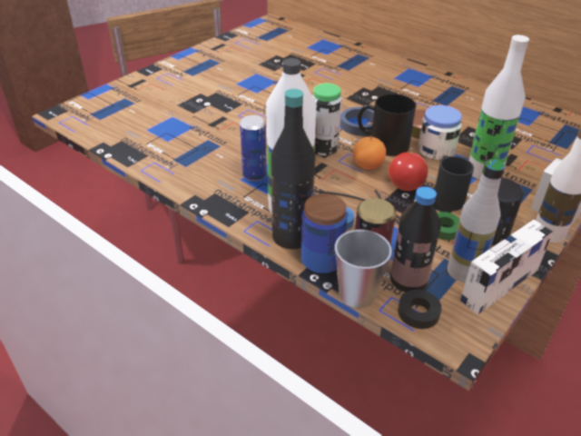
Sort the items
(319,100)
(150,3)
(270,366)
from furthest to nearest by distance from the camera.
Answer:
(150,3)
(319,100)
(270,366)

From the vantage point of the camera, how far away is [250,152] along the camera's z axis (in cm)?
118.6

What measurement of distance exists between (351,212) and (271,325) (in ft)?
3.374

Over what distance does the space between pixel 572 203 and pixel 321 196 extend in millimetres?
452

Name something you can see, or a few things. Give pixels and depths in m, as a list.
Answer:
- bottle (500, 110): 1.138 m

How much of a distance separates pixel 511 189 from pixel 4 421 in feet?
5.295

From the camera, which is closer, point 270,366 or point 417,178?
point 270,366

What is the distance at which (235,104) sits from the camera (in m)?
1.490

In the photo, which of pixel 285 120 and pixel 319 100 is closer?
pixel 285 120

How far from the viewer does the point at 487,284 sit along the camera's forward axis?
914 mm

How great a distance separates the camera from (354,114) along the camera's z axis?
1437 mm

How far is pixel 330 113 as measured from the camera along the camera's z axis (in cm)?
123.6

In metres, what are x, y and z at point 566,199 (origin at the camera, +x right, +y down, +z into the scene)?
(0.490, -0.033, 1.032)

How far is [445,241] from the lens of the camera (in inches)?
43.20

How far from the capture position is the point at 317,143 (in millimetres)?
1289

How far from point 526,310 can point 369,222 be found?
1.166 metres

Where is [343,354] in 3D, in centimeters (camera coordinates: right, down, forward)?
(18.0, 46.4, 197.0)

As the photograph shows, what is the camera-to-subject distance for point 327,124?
4.107 feet
